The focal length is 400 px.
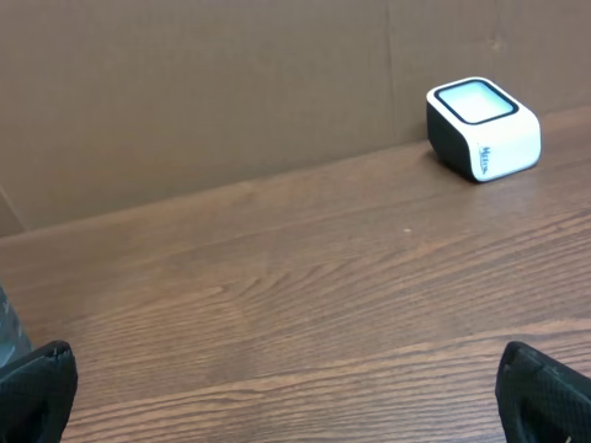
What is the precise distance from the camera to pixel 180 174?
0.643 m

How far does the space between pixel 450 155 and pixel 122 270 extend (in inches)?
16.90

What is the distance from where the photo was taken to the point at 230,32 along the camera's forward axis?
1.785ft

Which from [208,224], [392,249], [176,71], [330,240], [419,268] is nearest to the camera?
[419,268]

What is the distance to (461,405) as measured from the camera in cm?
25.3

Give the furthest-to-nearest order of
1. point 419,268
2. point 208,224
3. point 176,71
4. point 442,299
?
1. point 176,71
2. point 208,224
3. point 419,268
4. point 442,299

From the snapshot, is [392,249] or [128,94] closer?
[392,249]

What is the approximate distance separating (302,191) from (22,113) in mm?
445

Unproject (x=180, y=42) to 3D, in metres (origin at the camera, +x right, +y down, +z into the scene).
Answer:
(-0.160, -0.249, 0.549)

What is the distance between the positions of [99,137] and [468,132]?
526 millimetres

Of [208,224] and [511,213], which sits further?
[208,224]

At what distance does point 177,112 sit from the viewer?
595 mm

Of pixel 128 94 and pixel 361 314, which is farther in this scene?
pixel 128 94

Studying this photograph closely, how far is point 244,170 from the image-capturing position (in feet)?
2.111

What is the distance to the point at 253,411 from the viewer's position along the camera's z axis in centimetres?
27.8

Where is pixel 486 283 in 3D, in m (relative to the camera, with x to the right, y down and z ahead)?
(0.159, 0.052, 0.338)

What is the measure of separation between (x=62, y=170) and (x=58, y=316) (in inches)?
12.29

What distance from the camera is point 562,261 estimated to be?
0.342 metres

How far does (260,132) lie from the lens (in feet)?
2.012

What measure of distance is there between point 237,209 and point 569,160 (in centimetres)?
41.4

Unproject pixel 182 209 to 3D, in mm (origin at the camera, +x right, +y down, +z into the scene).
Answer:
(-169, -18, 592)

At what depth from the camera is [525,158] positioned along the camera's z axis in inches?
18.64

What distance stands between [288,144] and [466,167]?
0.263m
